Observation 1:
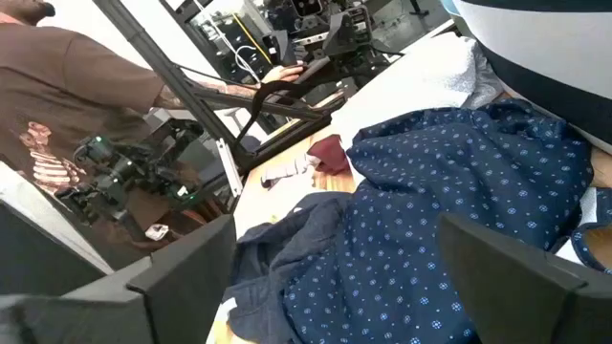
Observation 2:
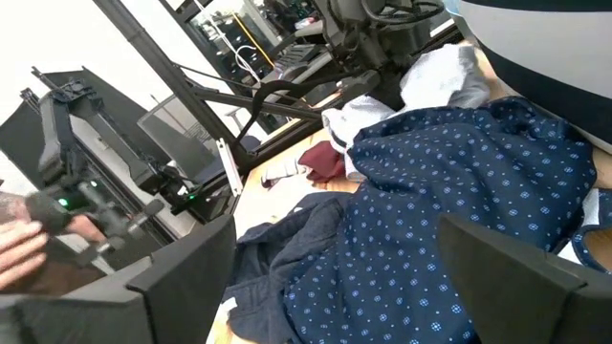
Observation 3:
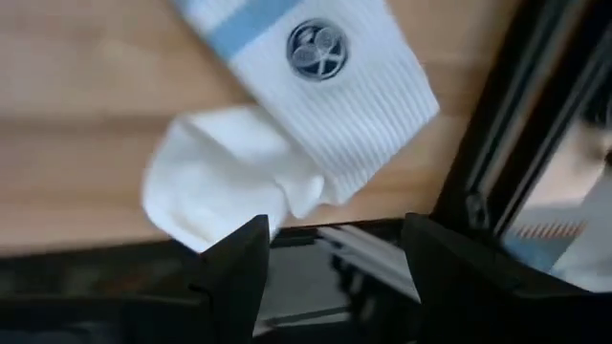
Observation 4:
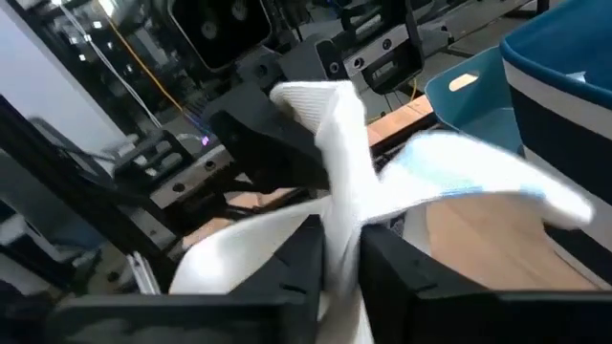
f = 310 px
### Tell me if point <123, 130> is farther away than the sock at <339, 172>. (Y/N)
Y.

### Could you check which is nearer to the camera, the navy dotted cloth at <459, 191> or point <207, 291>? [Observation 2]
point <207, 291>

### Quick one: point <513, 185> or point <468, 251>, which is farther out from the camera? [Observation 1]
point <513, 185>

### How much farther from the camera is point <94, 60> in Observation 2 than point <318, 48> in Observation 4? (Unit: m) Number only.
2.327

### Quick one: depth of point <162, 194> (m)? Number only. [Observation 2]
0.839

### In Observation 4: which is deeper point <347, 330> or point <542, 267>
point <542, 267>

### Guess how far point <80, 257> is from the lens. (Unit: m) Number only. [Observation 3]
0.210

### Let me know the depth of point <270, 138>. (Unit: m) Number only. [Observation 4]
0.131

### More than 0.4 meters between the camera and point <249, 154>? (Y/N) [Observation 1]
Y.

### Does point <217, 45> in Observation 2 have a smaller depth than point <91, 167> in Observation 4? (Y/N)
N.

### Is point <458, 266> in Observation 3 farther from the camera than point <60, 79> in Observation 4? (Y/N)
N.

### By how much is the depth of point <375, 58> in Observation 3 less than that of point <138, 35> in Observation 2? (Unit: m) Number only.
0.457

